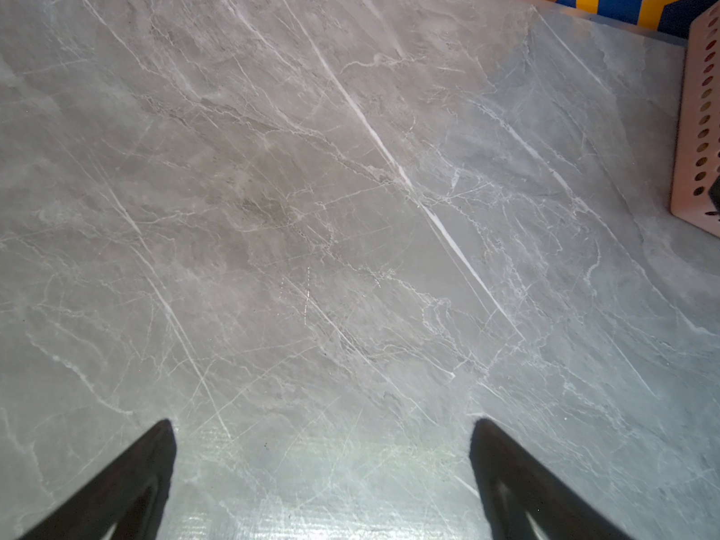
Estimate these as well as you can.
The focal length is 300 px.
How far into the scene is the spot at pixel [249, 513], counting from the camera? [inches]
I'd say 7.6 inches.
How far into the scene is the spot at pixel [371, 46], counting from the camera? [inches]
I'd say 10.9 inches.
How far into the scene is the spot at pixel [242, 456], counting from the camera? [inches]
I'd say 7.8 inches.
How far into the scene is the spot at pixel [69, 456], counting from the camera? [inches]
I'd say 6.8 inches.
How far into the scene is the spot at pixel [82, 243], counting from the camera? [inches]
I'd say 7.5 inches.
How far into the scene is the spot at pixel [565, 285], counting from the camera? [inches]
I'd say 11.3 inches.
